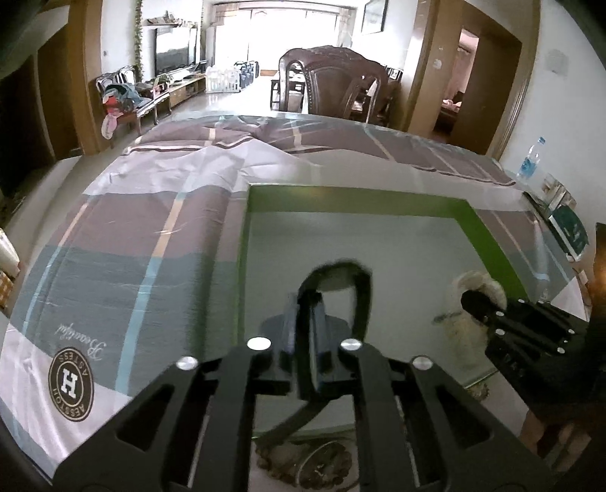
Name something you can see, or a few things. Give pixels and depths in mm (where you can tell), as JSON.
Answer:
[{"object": "round logo", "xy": [72, 382]}, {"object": "black watch", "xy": [341, 271], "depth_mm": 132}]

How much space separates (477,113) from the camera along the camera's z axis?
2059mm

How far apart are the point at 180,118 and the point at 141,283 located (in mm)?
531

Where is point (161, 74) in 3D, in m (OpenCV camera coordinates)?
(-2.437, -2.826, 2.651)

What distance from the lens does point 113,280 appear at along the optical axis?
197 millimetres

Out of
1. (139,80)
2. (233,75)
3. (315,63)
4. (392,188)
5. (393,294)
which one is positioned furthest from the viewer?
(233,75)

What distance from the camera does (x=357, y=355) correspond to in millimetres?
71

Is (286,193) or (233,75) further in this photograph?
(233,75)

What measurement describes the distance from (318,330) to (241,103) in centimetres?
386.4

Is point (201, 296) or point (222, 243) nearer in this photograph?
point (201, 296)

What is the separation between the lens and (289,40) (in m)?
3.771

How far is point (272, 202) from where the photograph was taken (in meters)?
0.232

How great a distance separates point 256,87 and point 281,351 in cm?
510.3

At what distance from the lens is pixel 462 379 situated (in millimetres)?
148

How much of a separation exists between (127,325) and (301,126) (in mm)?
540

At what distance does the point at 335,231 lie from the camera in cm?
25.8

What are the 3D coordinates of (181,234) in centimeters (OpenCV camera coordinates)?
(-14.7, -0.6, 25.3)

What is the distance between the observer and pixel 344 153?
42.2 centimetres
